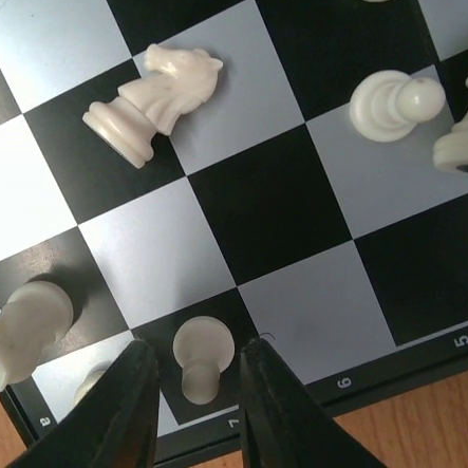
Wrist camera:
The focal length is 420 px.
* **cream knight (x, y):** (155,97)
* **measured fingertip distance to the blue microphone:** no blue microphone in this image
